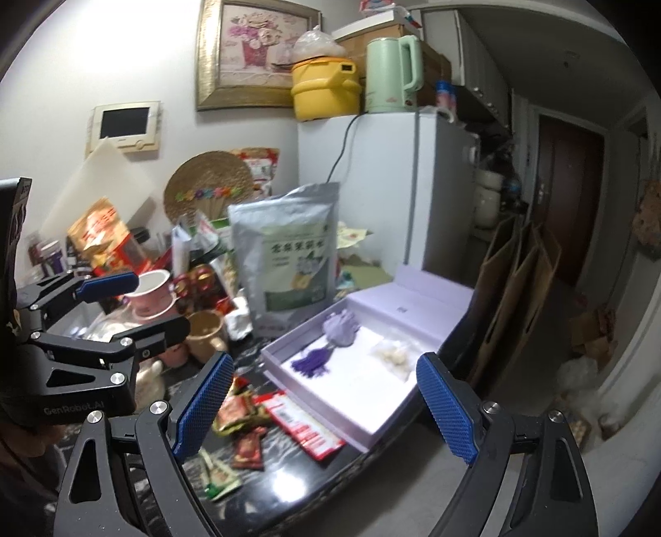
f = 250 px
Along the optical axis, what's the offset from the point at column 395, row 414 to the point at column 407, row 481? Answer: 11.7 cm.
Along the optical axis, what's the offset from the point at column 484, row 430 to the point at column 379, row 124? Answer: 49.3 cm.
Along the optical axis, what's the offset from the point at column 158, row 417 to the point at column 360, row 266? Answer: 60.7 cm.
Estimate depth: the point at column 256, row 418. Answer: 31.2 cm.
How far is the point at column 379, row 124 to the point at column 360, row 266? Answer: 38.4 cm.
